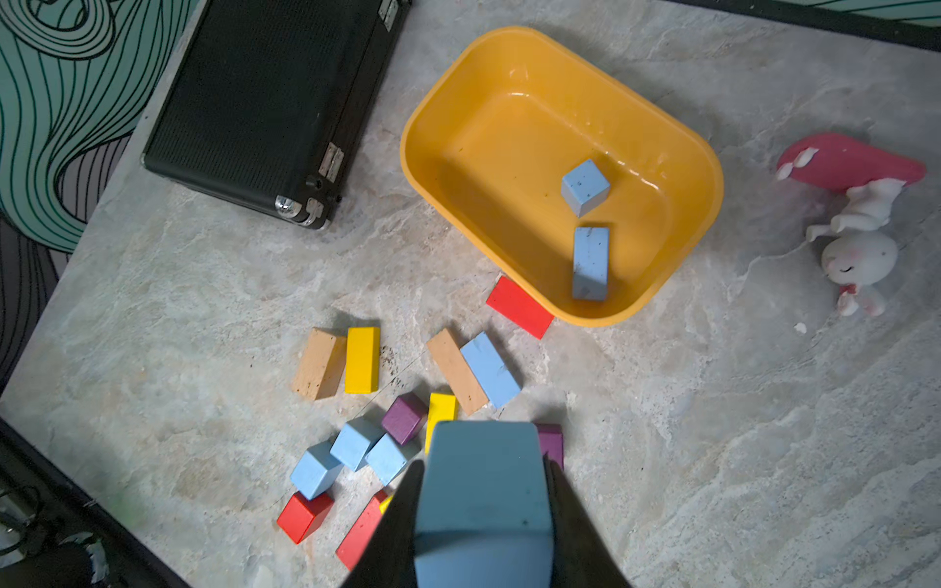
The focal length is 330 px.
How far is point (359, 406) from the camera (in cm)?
33.3
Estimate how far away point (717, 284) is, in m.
0.287
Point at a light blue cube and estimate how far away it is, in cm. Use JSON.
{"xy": [586, 188], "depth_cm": 28.6}
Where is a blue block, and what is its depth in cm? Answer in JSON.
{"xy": [494, 378], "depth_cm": 29.6}
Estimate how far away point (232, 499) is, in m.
0.344
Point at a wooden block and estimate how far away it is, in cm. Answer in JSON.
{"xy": [442, 346], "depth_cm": 31.1}
